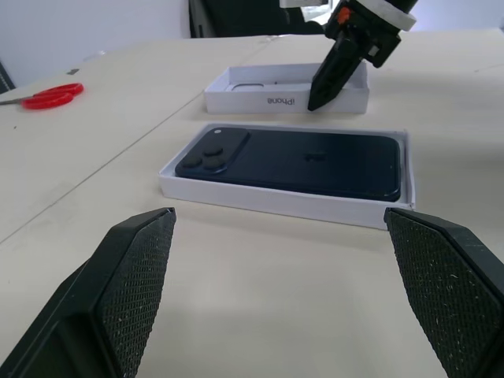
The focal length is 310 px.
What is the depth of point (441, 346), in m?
0.074
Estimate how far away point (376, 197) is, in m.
0.187
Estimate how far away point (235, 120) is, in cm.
34.4
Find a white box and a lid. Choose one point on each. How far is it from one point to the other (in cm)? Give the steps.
White box: at (276, 201), depth ≈ 20.7 cm
Lid: at (268, 98), depth ≈ 33.7 cm
Gap across the image ≈ 10.6 cm
Depth gap = 33.7 - 20.7 = 13.0 cm
Distance = √(gap across the image² + depth gap²) = √(10.6² + 13.0²) = 16.8 cm
